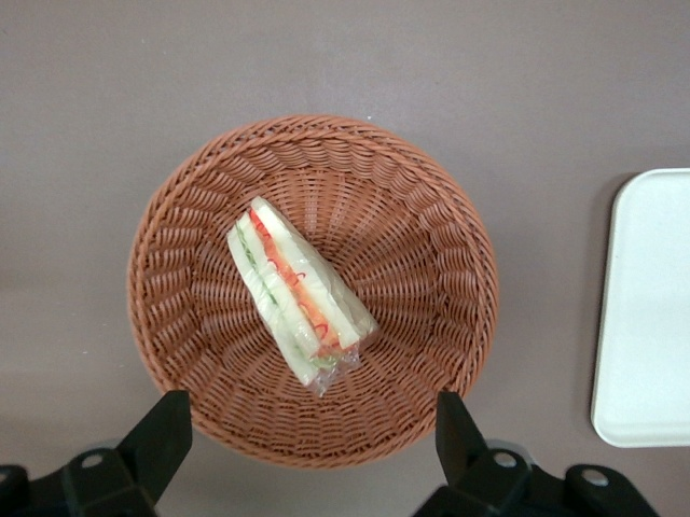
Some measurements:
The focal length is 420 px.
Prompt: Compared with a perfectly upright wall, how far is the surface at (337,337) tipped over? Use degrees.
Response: 69 degrees

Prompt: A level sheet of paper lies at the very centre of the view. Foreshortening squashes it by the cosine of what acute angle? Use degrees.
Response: 12 degrees

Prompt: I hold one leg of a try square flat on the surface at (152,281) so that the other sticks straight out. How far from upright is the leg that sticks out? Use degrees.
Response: 63 degrees

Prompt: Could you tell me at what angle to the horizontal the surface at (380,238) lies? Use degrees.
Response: 6 degrees

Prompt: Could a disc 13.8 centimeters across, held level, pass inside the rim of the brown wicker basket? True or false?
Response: True

